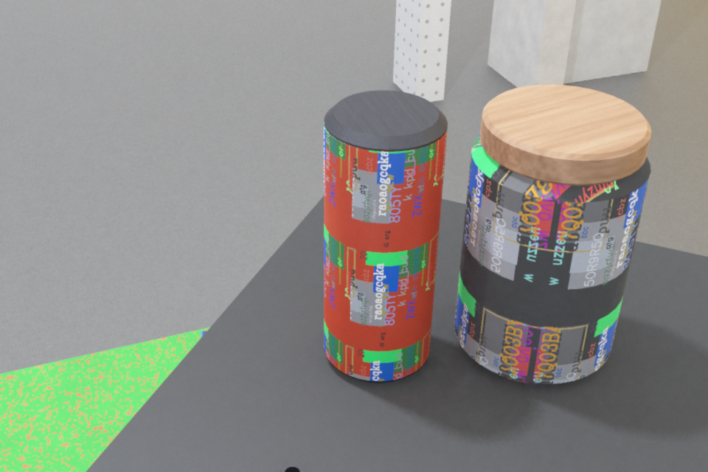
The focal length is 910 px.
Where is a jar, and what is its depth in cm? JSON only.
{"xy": [549, 231], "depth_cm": 39.1}
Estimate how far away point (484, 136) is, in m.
0.404
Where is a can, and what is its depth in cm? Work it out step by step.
Position in the image: (381, 231)
Opposite edges: (385, 90), (385, 382)
Size in pixels = 382 - 90 = 292 px
True size ≈ 13.8 cm
Depth = focal length × true size / size in pixels = 910 × 13.8 / 292 = 43.0 cm
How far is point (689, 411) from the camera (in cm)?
43.2
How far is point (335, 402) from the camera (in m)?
0.433
